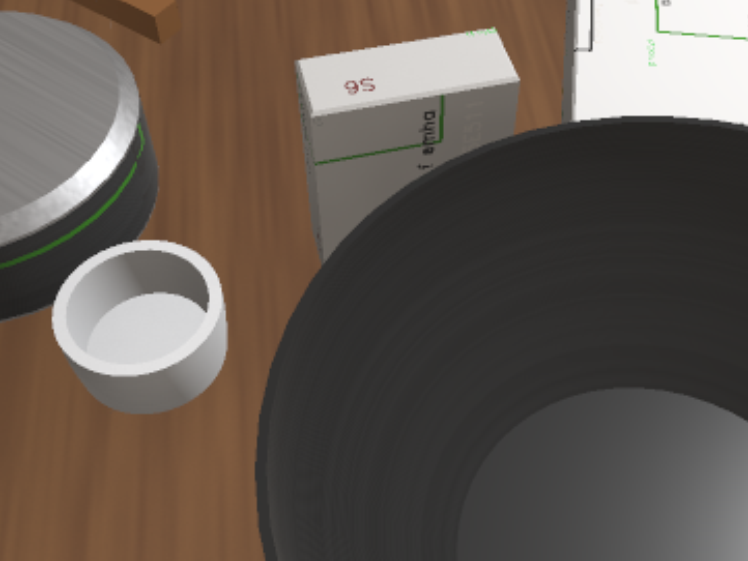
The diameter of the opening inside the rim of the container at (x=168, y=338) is 1.3 inches.
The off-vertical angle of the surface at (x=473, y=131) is 0°.
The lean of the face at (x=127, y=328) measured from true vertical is 90°.
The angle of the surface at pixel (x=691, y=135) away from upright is 9°.
